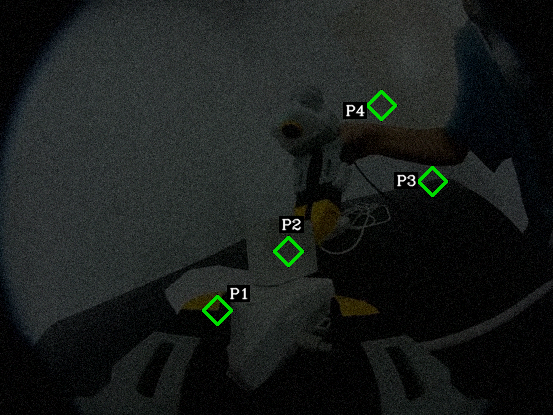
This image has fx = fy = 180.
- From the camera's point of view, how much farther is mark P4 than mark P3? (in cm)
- 7.4 centimetres
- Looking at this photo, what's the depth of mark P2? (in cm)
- 14.5 centimetres
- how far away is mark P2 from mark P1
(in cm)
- 7.6 centimetres
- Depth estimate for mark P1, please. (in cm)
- 8.3 centimetres
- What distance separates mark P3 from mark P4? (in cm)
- 33.7 centimetres
